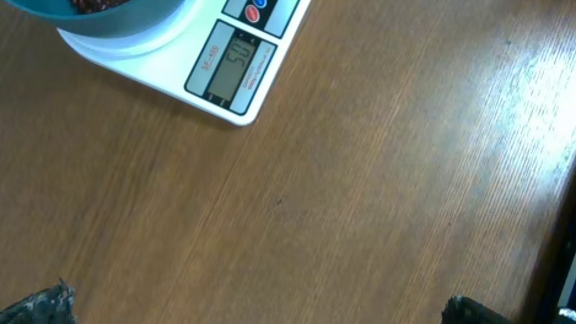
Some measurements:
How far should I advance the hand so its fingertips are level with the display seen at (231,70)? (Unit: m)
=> about 0.263 meters
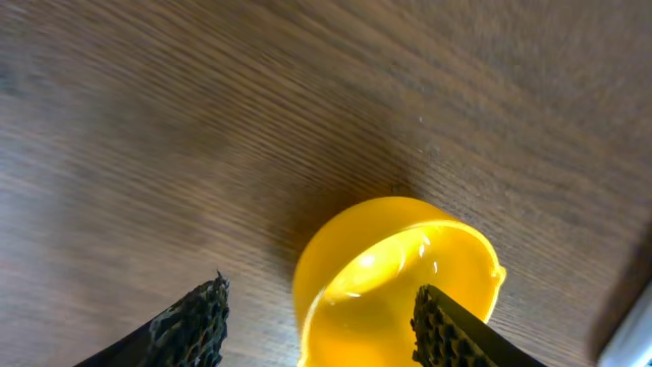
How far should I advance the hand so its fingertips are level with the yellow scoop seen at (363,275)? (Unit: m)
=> about 0.025 meters
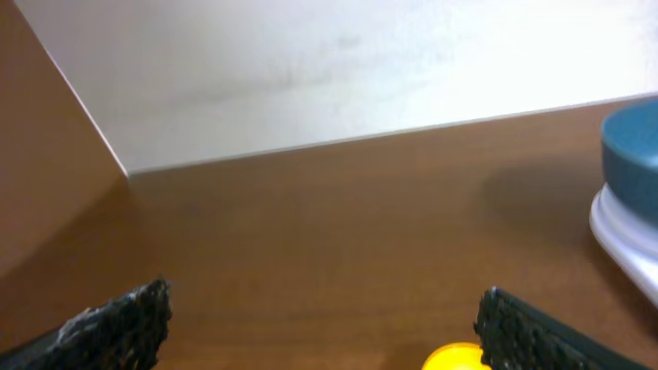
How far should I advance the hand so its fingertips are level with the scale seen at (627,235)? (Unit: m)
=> about 0.154 meters
